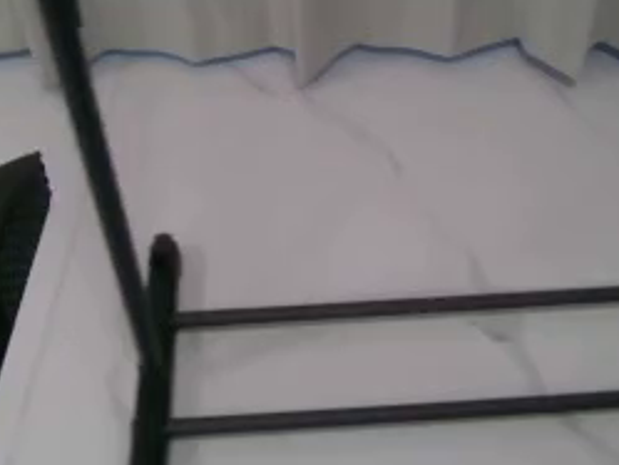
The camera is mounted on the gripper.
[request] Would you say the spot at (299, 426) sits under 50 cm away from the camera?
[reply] no
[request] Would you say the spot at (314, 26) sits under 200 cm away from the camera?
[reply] yes
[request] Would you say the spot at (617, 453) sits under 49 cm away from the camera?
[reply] no
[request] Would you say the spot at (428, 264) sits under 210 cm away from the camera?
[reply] yes
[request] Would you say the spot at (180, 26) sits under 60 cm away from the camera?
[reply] no
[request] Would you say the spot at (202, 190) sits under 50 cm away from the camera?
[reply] no
